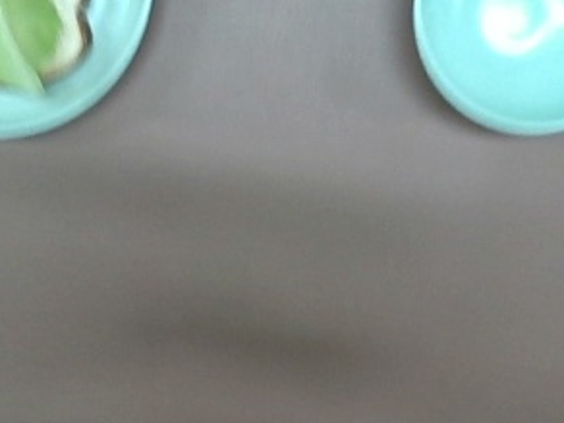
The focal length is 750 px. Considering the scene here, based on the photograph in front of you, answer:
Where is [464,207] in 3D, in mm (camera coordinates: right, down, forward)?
(117, -2, 482)

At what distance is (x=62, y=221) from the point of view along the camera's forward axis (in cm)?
48.3

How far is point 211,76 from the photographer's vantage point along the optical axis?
46.7 centimetres

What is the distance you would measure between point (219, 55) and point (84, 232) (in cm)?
14.3

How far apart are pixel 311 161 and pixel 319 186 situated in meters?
0.017

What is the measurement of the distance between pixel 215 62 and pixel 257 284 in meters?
0.144

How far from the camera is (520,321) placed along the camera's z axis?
1.624 ft

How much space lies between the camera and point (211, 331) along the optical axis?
1.628 ft

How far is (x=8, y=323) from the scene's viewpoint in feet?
1.627

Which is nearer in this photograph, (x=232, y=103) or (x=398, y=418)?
(x=232, y=103)

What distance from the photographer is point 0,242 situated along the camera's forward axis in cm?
48.6

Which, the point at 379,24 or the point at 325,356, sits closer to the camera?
the point at 379,24

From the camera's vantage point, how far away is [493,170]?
1.567ft

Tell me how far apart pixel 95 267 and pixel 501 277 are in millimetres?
266

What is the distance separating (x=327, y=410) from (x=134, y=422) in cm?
13.3

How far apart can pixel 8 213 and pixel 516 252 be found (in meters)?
0.330

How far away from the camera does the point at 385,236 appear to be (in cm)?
48.5

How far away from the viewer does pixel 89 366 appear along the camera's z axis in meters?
0.501

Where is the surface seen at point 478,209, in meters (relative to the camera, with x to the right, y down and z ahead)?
(0.126, -0.001, 0.482)

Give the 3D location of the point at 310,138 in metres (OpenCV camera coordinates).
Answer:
(0.017, -0.045, 0.474)
